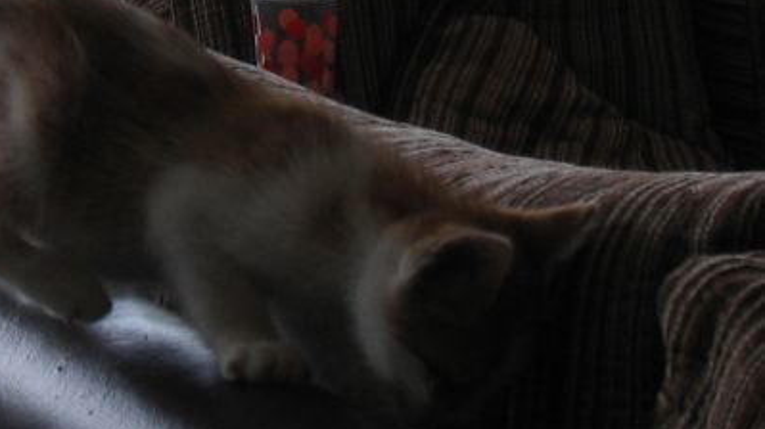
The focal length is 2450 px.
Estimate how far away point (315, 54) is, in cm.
229.4
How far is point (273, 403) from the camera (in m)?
1.514
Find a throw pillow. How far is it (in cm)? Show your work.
Pixel: (516, 92)
Opposite edges: (413, 43), (712, 169)
Apparent span = √((712 - 413)² + (169 - 43)²) = 324 px
Physical span ≈ 33.2 cm
Depth = focal length · physical span / apparent span = 2450 · 33.2 / 324 = 251.0 cm
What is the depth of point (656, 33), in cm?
269.1
